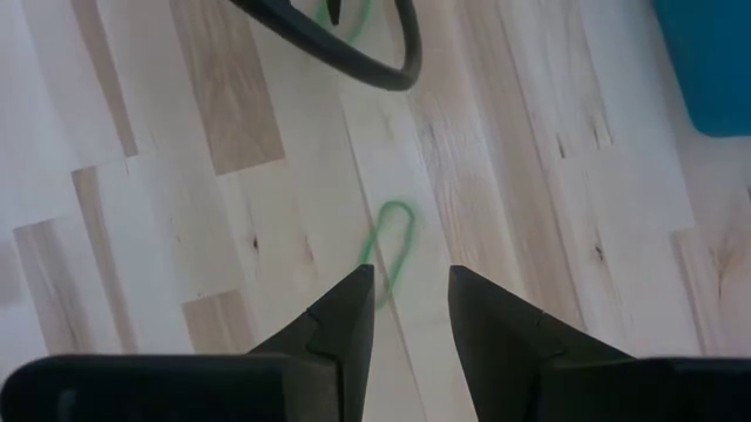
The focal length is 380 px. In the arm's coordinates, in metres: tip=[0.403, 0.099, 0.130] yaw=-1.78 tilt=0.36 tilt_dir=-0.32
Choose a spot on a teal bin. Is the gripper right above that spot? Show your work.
Teal bin: at (705, 24)
Spot straight below the gripper: (383, 240)
Offset right in the picture ~ 0.191 m
Offset up in the picture ~ 0.134 m
Picture right, in the arm's axes = (cos(yaw), sin(yaw)) = (cos(-1.78), sin(-1.78)) = (-0.208, -0.978)
Picture up, in the arm's axes = (-sin(yaw), cos(yaw)) = (0.978, -0.208)
Move = offset right * picture right + offset up * picture up = 0.191 * (-0.208, -0.978) + 0.134 * (0.978, -0.208) = (0.091, -0.215) m
New position = tip + move = (0.403, 0.099) + (0.091, -0.215) = (0.494, -0.116) m
Length of the move = sqrt(0.091**2 + (-0.215)**2) = 0.233 m
Lined up (within 0.02 m)? 0.233 >= 0.02, so no
